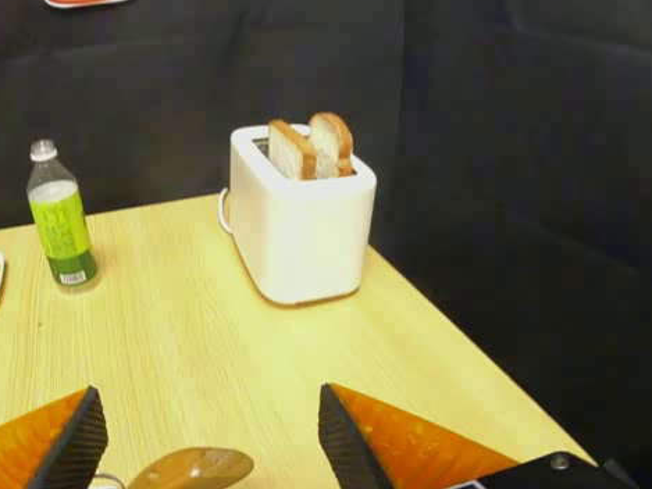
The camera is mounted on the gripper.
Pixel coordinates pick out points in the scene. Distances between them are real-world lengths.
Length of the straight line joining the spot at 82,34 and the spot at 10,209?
approximately 35.9 centimeters
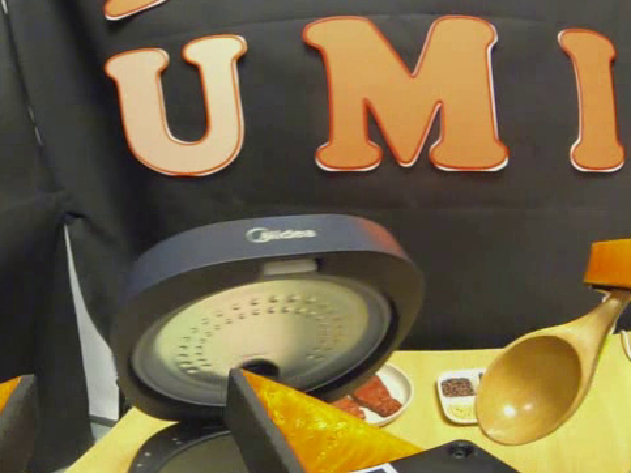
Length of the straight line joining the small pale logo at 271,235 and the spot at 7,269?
approximately 81.3 centimeters
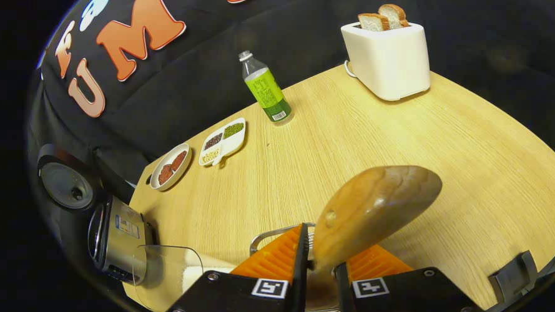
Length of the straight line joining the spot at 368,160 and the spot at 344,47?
approximately 51.8 centimeters
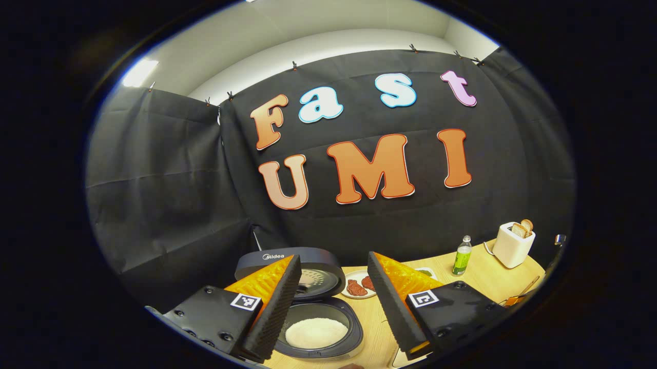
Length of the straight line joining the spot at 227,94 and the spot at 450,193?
approximately 171.3 centimeters
